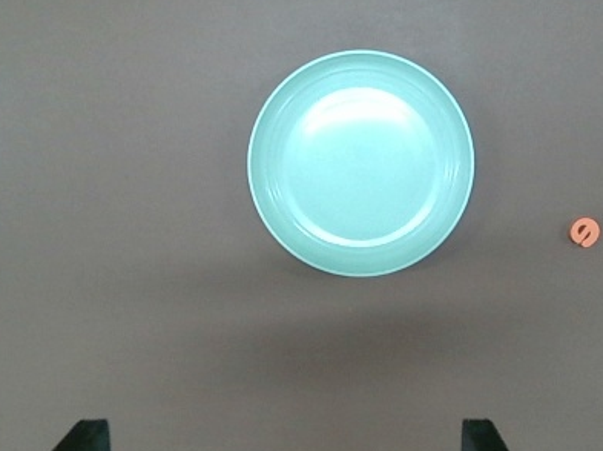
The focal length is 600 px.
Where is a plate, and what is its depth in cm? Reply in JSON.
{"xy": [359, 169], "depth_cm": 53.9}
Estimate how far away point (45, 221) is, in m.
0.560
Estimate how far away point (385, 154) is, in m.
0.537
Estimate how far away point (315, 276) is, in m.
0.556
